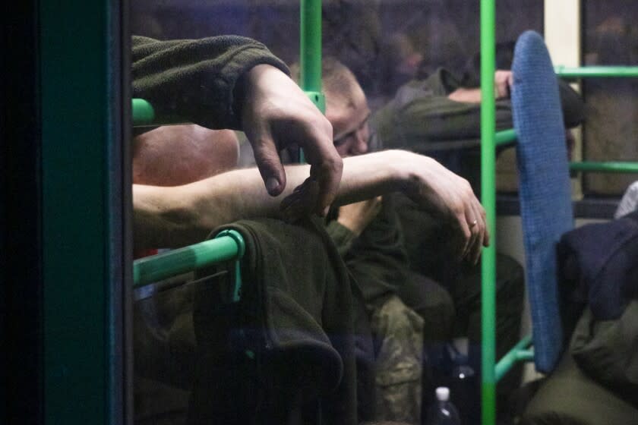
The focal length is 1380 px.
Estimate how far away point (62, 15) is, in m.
1.24
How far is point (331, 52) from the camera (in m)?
1.46
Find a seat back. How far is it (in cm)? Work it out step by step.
Position in the image: (542, 189)
Edge pixels: (533, 31), (548, 371)
Apparent size = √((548 − 533)² + (371 − 31)²) = 340 px
Actual size ≈ 62.0 cm
Distance = focal length × actual size / apparent size = 1380 × 62.0 / 340 = 251.6 cm
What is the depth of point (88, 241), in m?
1.25
